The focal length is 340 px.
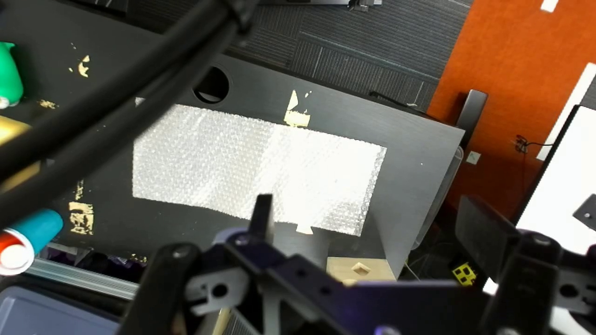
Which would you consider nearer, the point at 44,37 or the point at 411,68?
the point at 44,37

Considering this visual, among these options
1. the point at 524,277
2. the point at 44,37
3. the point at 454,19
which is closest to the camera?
the point at 524,277

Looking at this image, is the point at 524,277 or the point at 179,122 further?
the point at 179,122

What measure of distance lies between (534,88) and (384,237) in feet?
4.010

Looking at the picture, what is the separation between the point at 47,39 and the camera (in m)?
0.636

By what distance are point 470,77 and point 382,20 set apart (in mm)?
470

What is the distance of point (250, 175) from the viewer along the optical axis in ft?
2.392

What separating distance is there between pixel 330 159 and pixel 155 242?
0.432 m

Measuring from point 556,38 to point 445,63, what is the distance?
1.560 ft

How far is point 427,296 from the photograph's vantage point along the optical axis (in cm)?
9.1

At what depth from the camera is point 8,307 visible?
0.712m

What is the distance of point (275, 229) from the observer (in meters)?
0.780

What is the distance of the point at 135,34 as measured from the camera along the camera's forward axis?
0.636m

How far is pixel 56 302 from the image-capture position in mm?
715

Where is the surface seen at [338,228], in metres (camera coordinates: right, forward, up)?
(0.088, 0.790, -0.139)

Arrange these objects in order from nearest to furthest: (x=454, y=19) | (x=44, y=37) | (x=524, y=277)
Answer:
(x=524, y=277)
(x=44, y=37)
(x=454, y=19)

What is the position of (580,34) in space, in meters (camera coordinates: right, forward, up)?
(1.190, 1.454, 0.570)

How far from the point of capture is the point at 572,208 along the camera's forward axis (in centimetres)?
76.5

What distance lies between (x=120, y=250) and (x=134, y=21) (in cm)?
48.4

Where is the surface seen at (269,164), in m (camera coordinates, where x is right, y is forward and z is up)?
(-0.067, 0.724, 0.007)

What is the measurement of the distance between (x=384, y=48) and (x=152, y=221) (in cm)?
115.8

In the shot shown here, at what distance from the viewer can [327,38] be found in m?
1.424

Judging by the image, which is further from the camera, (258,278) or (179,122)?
(179,122)
